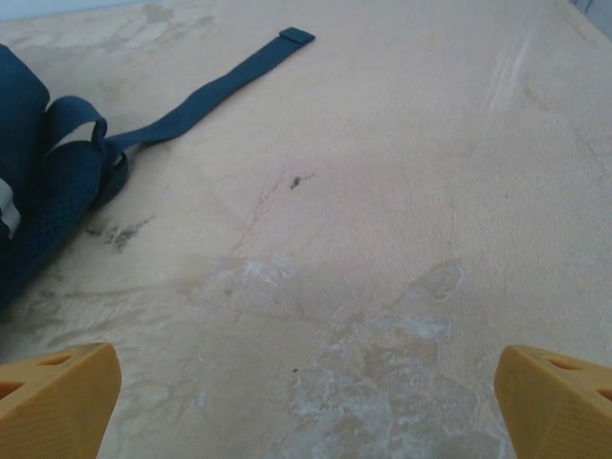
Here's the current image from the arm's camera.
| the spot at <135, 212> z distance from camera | 20.1 centimeters |
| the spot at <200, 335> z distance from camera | 15.8 centimeters |
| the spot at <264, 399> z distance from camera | 14.1 centimeters |
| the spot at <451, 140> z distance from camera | 21.0 centimeters |
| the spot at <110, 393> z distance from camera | 9.2 centimeters |
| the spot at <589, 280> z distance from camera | 15.6 centimeters |
